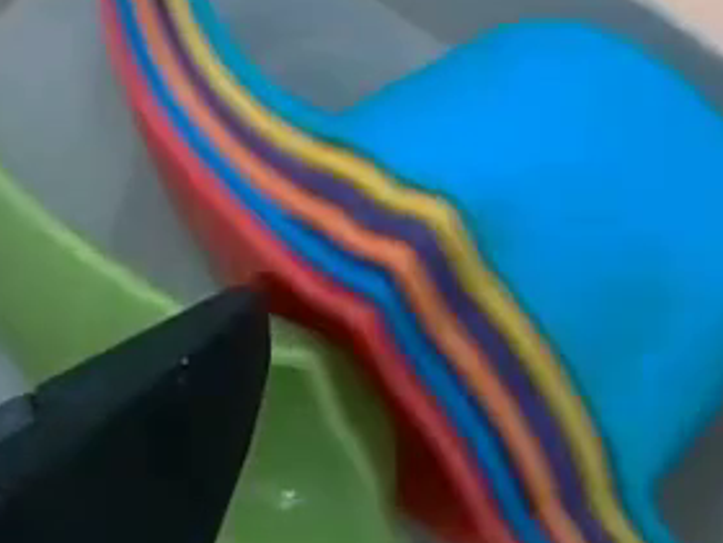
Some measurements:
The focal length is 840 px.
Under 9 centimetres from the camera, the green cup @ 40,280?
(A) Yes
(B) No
(B)

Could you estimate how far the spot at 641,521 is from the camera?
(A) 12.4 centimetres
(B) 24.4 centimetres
(A)

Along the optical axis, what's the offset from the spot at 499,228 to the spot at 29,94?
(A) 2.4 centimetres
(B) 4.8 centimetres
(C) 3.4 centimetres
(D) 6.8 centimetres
(D)

